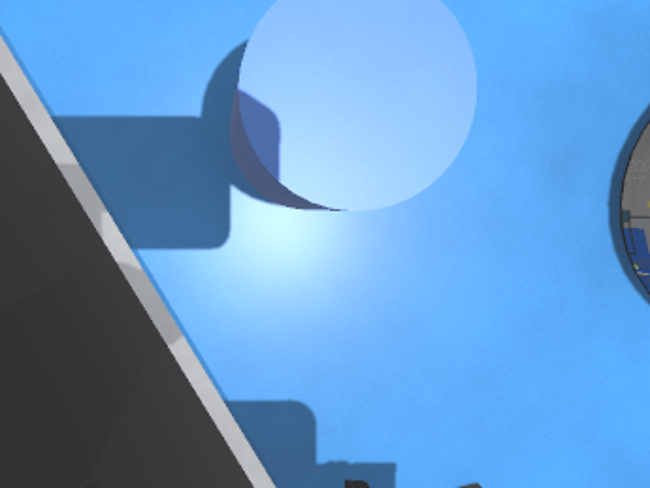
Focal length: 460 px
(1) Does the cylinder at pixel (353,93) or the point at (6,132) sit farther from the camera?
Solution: the point at (6,132)
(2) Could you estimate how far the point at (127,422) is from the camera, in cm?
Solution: 46 centimetres
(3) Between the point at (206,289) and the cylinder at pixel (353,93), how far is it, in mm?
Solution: 74 millimetres
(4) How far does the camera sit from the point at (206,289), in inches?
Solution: 5 inches
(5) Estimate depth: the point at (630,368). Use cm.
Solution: 17 centimetres
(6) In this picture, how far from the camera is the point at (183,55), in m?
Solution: 0.13 metres
